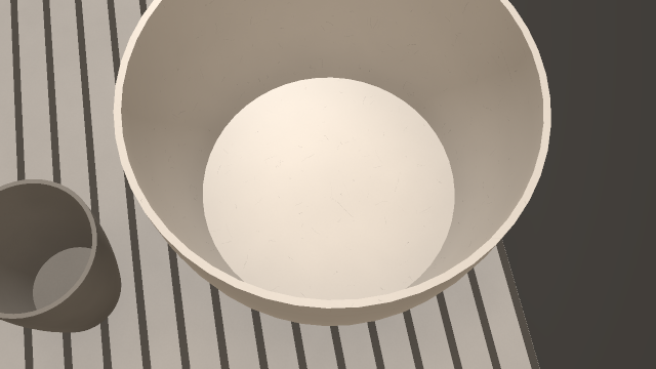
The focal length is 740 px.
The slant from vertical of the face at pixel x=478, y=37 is 5 deg.
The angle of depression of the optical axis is 68 deg.
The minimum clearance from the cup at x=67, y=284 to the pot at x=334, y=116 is 0.022 m.
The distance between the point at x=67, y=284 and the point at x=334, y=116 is 0.154 m.
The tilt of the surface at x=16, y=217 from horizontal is 85 deg.
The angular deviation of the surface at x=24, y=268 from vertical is 9 deg.
